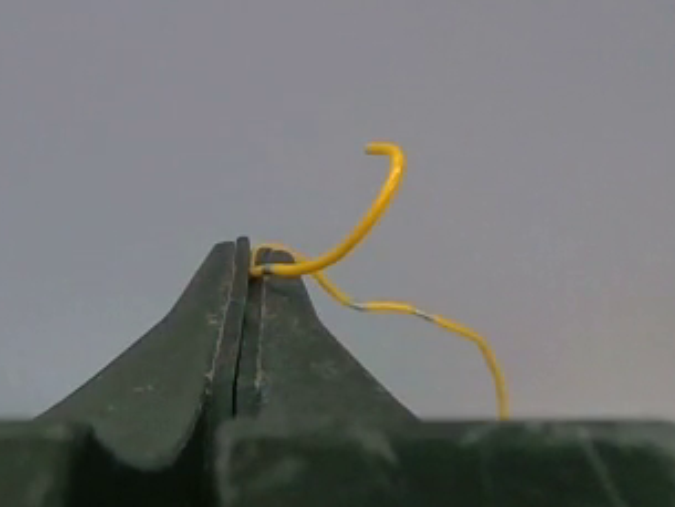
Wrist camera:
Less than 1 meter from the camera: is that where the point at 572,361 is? Yes
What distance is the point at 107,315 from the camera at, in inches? About 26 inches.
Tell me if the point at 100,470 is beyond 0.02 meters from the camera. Yes
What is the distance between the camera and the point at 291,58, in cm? Approximately 53 centimeters.
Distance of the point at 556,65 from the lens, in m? That's 0.52 meters.
